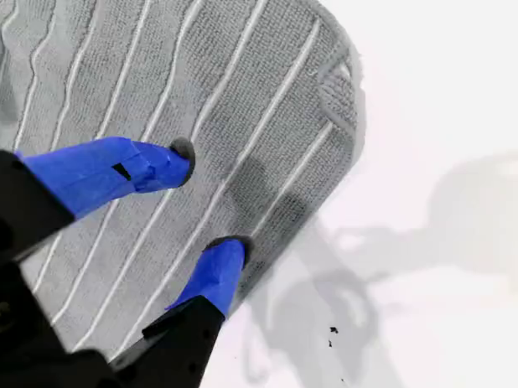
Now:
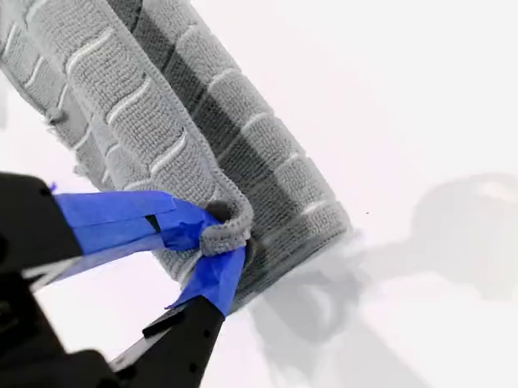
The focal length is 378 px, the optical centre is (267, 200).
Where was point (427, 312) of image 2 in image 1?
out of view
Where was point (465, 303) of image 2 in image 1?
out of view
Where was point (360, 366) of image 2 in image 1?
out of view
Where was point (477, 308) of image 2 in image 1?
out of view
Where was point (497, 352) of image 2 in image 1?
out of view
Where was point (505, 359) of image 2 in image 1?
out of view
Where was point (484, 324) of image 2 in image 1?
out of view
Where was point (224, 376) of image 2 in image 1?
out of view
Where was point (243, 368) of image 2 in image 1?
out of view
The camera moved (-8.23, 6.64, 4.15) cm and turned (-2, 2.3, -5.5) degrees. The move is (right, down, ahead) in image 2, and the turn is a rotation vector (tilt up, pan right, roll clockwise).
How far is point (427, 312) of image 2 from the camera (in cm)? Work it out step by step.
Same point in image 1: out of view, so can't triangulate
Depth by eye ≈ 18.9 cm
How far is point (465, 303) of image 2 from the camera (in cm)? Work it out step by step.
Same point in image 1: out of view, so can't triangulate
Depth by eye ≈ 18.0 cm
